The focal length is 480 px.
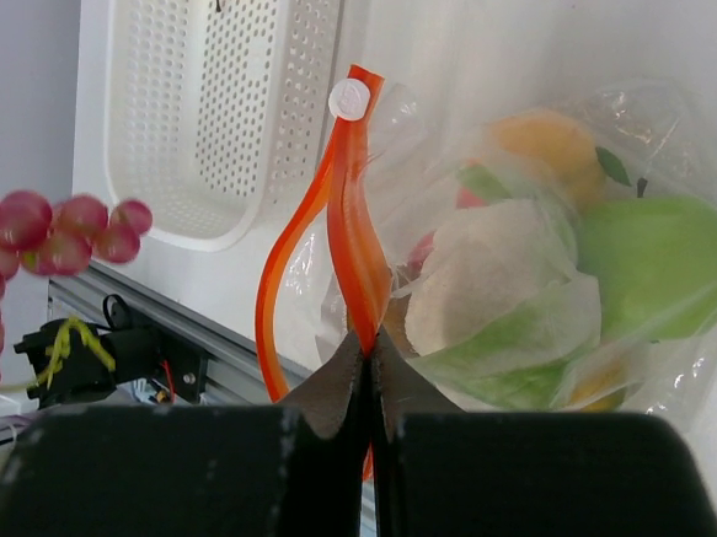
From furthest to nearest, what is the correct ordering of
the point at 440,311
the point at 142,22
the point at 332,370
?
the point at 142,22 → the point at 440,311 → the point at 332,370

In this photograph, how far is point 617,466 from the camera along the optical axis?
0.100ft

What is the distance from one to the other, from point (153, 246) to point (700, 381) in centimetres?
58.3

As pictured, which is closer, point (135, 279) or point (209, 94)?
point (209, 94)

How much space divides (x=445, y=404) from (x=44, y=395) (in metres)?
0.521

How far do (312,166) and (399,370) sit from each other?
0.348 metres

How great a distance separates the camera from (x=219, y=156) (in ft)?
1.691

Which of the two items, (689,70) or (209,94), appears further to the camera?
(209,94)

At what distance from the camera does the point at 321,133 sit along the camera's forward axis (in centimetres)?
42.4

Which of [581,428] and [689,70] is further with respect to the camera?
[689,70]

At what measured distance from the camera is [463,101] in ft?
1.201

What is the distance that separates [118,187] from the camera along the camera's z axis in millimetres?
489

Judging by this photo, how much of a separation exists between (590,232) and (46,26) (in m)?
0.766

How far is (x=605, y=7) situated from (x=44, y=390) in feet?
1.909

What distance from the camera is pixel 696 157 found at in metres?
0.286

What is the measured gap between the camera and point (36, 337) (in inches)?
19.45

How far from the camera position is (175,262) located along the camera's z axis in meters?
0.585

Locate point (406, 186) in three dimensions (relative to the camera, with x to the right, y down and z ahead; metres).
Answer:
(0.039, -0.070, 0.396)

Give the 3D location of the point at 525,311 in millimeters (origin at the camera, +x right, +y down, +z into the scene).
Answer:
(80, 20, 226)

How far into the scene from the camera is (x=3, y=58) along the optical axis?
0.642 m

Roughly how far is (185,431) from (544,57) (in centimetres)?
36.6

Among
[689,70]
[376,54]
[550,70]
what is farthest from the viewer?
[376,54]

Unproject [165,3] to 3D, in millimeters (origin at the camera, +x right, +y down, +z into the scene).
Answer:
(-201, -276, 496)
